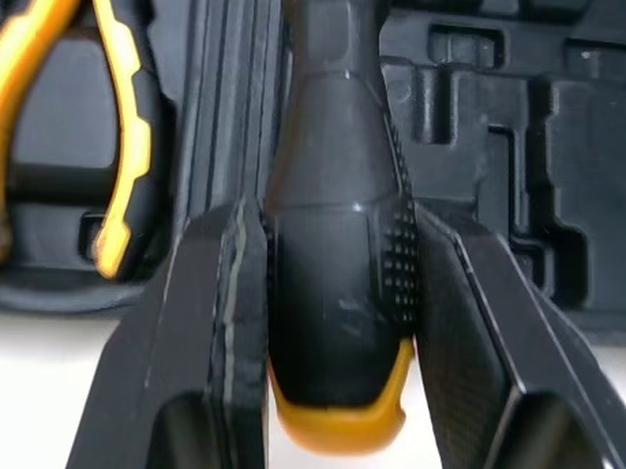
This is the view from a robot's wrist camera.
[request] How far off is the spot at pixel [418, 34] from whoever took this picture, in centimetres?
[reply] 15.5 centimetres or so.
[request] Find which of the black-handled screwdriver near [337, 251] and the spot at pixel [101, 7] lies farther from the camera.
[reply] The spot at pixel [101, 7], by depth.
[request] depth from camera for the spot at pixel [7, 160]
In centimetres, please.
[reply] 13.2 centimetres.
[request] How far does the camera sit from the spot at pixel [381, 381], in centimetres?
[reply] It's about 8.0 centimetres away.
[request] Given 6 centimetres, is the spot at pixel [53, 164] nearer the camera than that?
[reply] no
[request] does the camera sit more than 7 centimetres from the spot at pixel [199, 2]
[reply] yes
